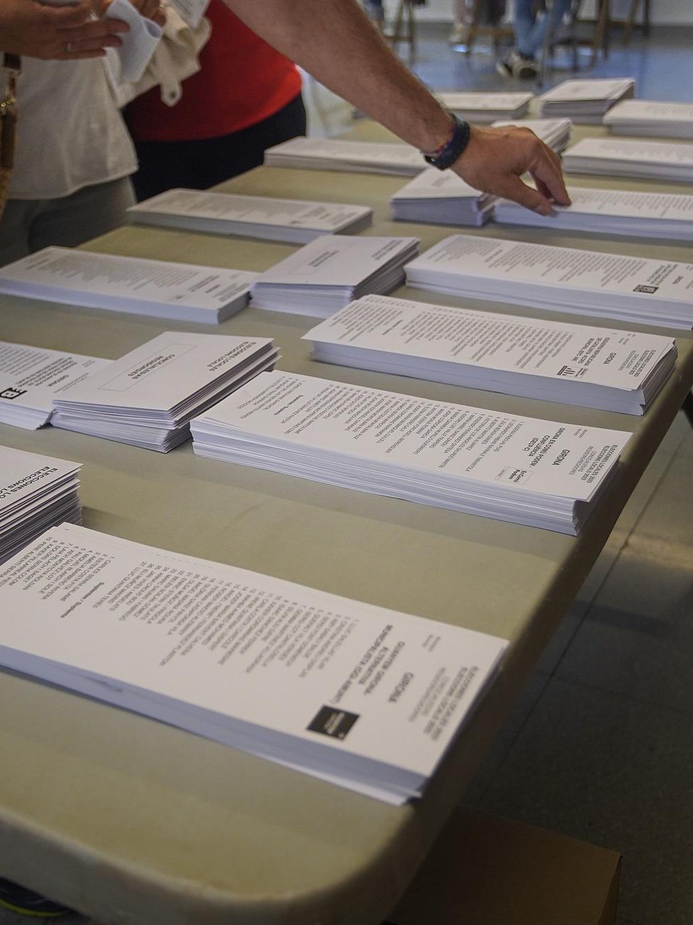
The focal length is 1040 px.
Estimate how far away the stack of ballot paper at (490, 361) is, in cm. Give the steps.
Edges: (311, 328), (667, 380)
True span ≈ 35.9 cm
Apparent span = √((667 − 311)² + (380 − 328)²) = 360 px
Distance from the camera = focal length × true span / apparent span = 1040 × 35.9 / 360 = 103.7 cm
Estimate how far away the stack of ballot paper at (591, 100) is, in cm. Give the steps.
Edges: (537, 99), (632, 96)
True span ≈ 18.5 cm
Apparent span = √((632 − 537)² + (99 − 96)²) = 95 px
Distance from the camera = focal length × true span / apparent span = 1040 × 18.5 / 95 = 202.5 cm
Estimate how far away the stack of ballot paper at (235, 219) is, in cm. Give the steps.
Edges: (131, 207), (362, 227)
True span ≈ 34.3 cm
Apparent span = √((362 − 131)² + (227 − 207)²) = 232 px
Distance from the camera = focal length × true span / apparent span = 1040 × 34.3 / 232 = 153.8 cm
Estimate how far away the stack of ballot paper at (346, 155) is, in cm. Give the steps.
Edges: (266, 151), (425, 162)
True span ≈ 28.4 cm
Apparent span = √((425 − 266)² + (162 − 151)²) = 159 px
Distance from the camera = focal length × true span / apparent span = 1040 × 28.4 / 159 = 185.8 cm
